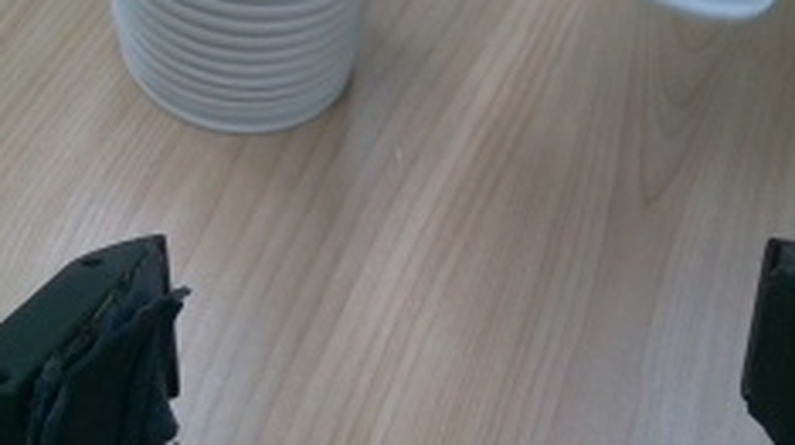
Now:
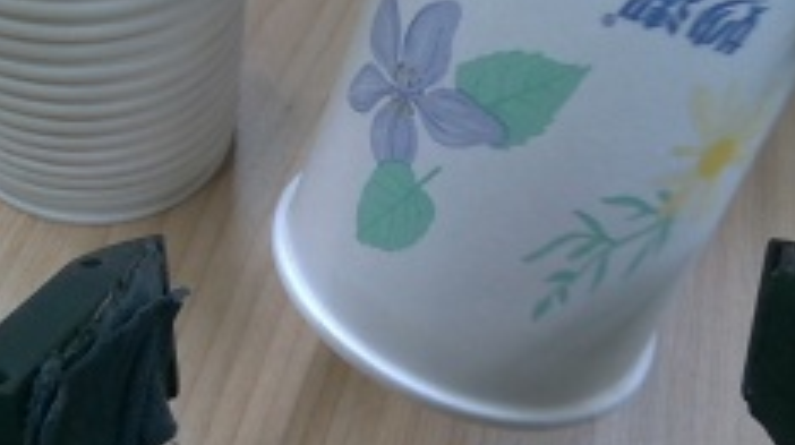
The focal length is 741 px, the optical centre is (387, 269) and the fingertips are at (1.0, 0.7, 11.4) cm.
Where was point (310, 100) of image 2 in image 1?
[416, 50]
